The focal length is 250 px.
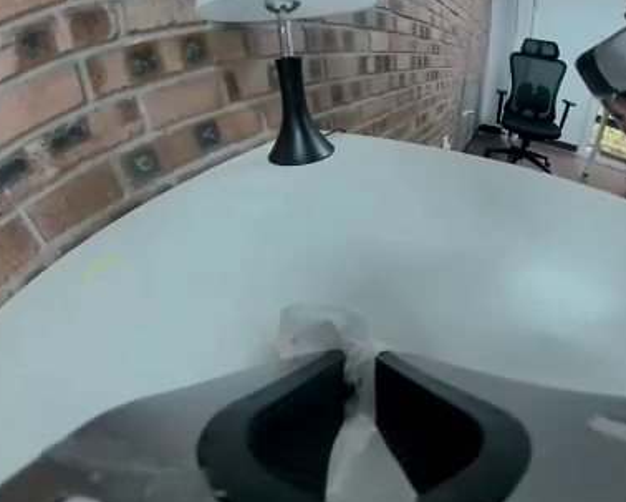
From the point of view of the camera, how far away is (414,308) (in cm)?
14.0

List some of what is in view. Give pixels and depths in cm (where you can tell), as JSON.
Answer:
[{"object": "table", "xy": [529, 259], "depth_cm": 14.6}, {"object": "brick wall", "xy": [17, 42]}, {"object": "office chair", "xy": [532, 88], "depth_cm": 137.3}, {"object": "tissue", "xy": [312, 330]}]

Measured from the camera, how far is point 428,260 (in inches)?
6.53

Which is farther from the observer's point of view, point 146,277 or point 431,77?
point 431,77

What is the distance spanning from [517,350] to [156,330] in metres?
0.220

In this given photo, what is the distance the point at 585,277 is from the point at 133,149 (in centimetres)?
47.3

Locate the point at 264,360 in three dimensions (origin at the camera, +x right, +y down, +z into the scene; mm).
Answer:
(-27, 60, 134)

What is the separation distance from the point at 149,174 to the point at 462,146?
2.164m

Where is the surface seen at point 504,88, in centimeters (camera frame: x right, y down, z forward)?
(209.9, -181.1, 195.0)

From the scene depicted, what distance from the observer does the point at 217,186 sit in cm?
30.8

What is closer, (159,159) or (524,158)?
(159,159)

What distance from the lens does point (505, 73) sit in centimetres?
183.9

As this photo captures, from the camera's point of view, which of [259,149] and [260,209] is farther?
[259,149]

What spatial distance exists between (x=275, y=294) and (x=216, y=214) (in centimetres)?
13.4

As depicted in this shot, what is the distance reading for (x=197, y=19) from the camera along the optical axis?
0.800 feet

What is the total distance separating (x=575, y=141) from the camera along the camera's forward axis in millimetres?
1736

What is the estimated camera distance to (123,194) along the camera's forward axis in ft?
0.930

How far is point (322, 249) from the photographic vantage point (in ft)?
0.631
